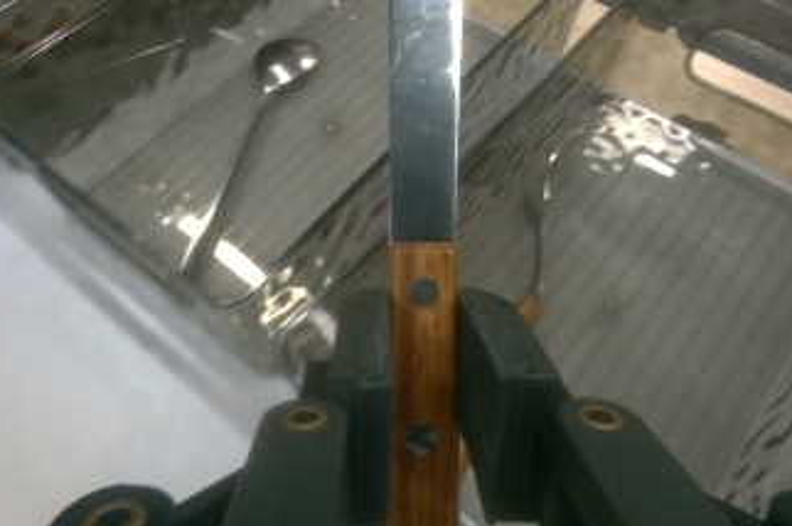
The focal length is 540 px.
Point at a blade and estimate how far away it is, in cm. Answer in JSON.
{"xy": [421, 119], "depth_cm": 9.0}
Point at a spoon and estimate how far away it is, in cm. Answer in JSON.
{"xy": [286, 57], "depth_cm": 32.0}
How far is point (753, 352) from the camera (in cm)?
24.1
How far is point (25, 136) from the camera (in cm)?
23.4
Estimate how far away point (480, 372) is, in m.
0.078
